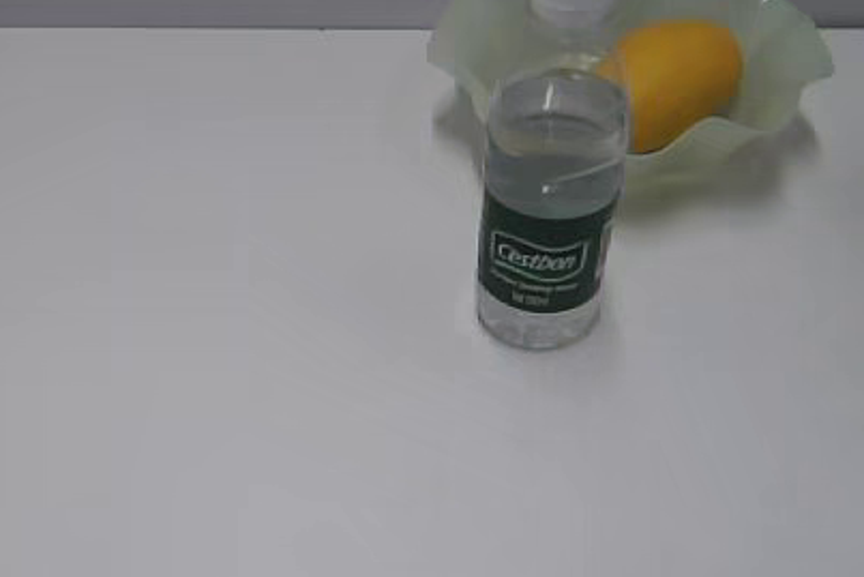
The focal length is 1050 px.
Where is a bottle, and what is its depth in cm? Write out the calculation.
Position in the image: (560, 119)
Endpoints: (487, 148), (624, 157)
Size in the image = sqrt((624 - 487)^2 + (157 - 148)^2) = 137 px
Actual size: about 5.4 cm
Distance from the camera = focal length * actual size / size in the image = 1050 * 5.4 / 137 = 41.4 cm
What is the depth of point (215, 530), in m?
0.416
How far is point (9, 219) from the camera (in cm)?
55.6
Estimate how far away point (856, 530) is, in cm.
41.4
